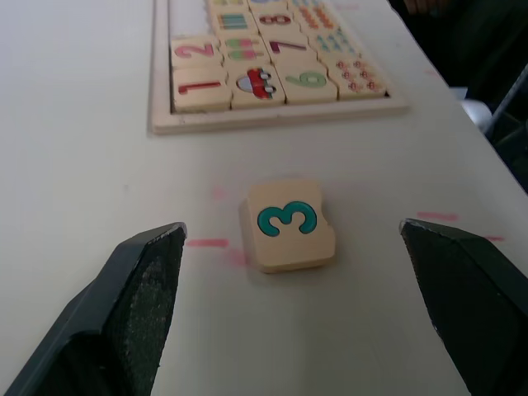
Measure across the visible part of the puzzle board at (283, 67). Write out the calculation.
Physical span ≈ 13.6 cm
Opposite edges: (152, 67), (380, 67)
Span in pixels = 380 - 152 = 228 px
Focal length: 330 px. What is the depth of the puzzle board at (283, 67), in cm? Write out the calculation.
Depth = focal length × physical span / span in pixels = 330 × 13.6 / 228 = 19.7 cm
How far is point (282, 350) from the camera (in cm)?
9.8
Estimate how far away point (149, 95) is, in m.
0.17
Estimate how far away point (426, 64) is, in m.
0.21
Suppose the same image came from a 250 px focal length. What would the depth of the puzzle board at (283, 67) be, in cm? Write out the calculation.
Depth = focal length × physical span / span in pixels = 250 × 13.6 / 228 = 14.9 cm
